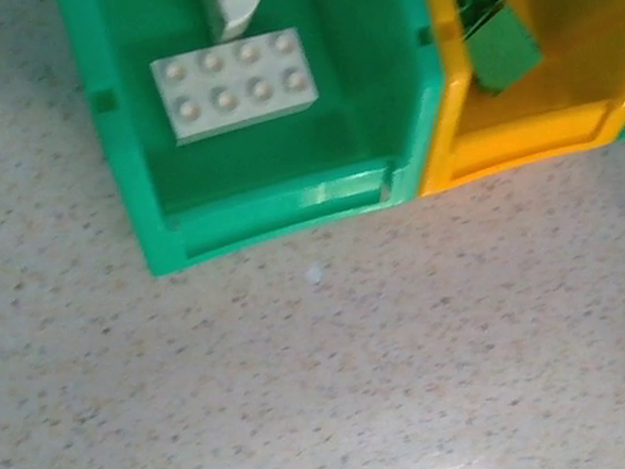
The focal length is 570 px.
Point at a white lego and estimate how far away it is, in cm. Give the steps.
Pixel: (229, 86)
Endpoints: (163, 103), (307, 64)
Apparent size = √((307 − 163)² + (103 − 64)²) = 149 px
Real size ≈ 6.4 cm
Distance = focal length × real size / apparent size = 570 × 6.4 / 149 = 24.5 cm
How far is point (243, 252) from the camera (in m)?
0.26
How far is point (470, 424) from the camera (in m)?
0.31
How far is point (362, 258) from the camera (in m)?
0.28
